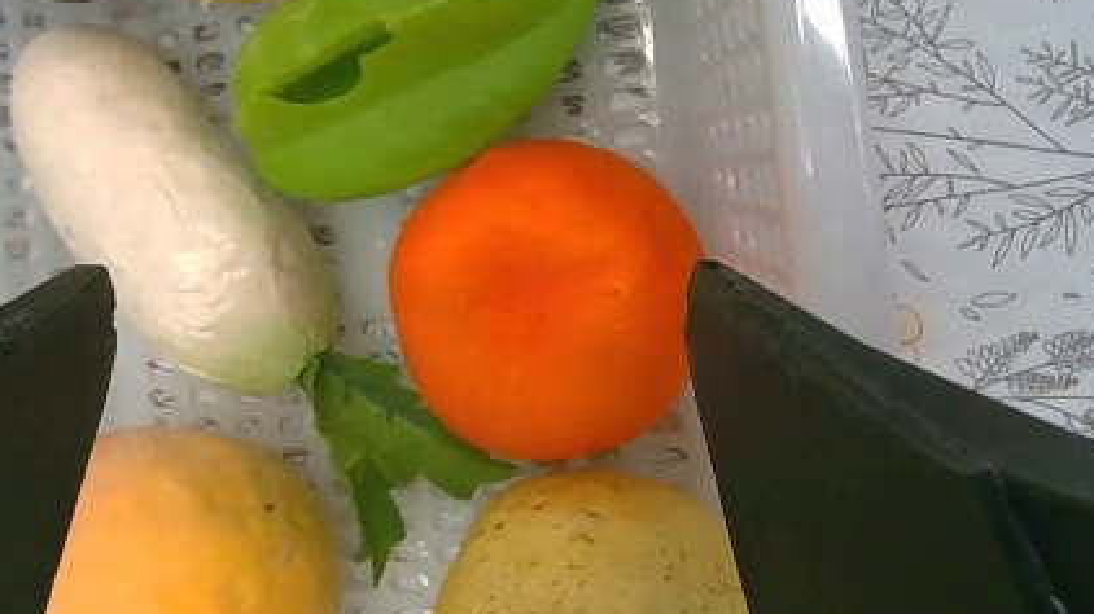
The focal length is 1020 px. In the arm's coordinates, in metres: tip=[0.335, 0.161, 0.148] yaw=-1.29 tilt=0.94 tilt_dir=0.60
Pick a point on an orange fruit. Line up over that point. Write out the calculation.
Orange fruit: at (543, 265)
Going straight down, the gripper lands at: (542, 247)
Error right in the picture ≈ 0.000 m
Error up in the picture ≈ -0.004 m
Picture right, in the arm's axes = (cos(yaw), sin(yaw)) = (cos(-1.29), sin(-1.29)) = (0.277, -0.961)
Picture up, in the arm's axes = (-sin(yaw), cos(yaw)) = (0.961, 0.277)
Move = error right * picture right + error up * picture up = 0.000 * (0.277, -0.961) + (-0.004) * (0.961, 0.277) = (-0.004, -0.001) m
Goal = tip + move = (0.335, 0.161) + (-0.004, -0.001) = (0.331, 0.160) m
Distance to move = sqrt((-0.004)^2 + (-0.001)^2) = 0.004 m
Lined up already (within 0.02 m)? 0.004 < 0.02, so yes
